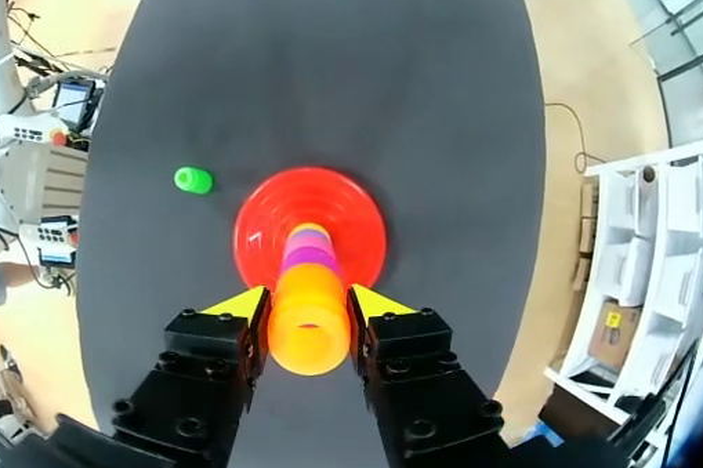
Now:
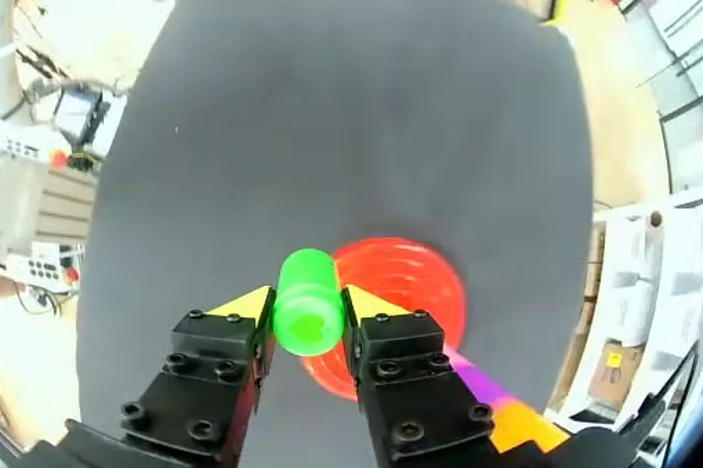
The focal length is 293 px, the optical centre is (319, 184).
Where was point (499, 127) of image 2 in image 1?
[418, 68]
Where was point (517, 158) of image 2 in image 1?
[438, 94]
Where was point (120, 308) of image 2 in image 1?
[110, 248]
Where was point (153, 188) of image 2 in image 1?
[131, 147]
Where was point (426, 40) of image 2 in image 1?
[347, 0]
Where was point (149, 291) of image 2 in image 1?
[131, 229]
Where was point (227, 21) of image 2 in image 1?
[181, 10]
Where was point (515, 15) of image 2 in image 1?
out of view
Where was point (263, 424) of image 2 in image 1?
hidden
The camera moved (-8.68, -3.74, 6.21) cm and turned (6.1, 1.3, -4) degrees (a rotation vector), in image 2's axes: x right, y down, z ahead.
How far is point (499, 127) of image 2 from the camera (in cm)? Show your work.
Same point in image 1: (418, 68)
Lens distortion: too large to triangulate
Estimated depth ≈ 30.2 cm
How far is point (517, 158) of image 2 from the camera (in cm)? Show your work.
Same point in image 1: (438, 94)
Lens distortion: too large to triangulate
Estimated depth ≈ 29.6 cm
